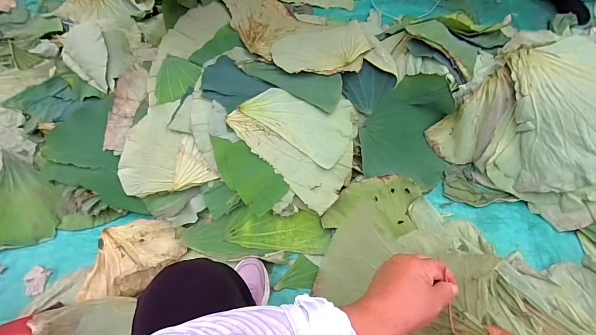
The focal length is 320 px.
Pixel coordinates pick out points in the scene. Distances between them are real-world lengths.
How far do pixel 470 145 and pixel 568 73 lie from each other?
11.14 inches

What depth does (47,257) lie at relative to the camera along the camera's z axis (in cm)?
76.6

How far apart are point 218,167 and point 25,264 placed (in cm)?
51.5

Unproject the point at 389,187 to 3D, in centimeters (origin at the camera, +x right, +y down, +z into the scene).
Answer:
(22.9, 5.0, 79.0)

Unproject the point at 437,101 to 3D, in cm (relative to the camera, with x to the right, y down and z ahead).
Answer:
(38.4, -18.3, 86.8)

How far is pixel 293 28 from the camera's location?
1086mm

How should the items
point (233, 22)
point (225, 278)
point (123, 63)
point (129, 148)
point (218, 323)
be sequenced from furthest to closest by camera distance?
point (233, 22) > point (123, 63) > point (129, 148) > point (225, 278) > point (218, 323)

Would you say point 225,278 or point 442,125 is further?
point 442,125

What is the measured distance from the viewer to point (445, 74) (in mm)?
838

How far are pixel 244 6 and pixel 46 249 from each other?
0.887m

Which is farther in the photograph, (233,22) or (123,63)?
(233,22)

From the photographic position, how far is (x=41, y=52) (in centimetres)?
100.0

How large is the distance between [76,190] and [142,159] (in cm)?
17.2

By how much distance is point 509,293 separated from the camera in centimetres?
63.9

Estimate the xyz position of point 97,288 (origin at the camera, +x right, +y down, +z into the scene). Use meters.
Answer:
(-0.459, 0.276, 0.723)

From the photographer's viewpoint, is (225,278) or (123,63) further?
(123,63)

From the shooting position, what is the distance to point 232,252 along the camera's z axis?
0.765 m

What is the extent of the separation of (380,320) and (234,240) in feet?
1.777

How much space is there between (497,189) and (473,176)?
6.5 centimetres

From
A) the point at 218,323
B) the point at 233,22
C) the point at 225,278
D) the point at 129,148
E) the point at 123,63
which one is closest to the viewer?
the point at 218,323

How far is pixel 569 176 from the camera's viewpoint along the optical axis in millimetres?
767

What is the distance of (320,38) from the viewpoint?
0.985 m

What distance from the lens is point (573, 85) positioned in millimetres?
797
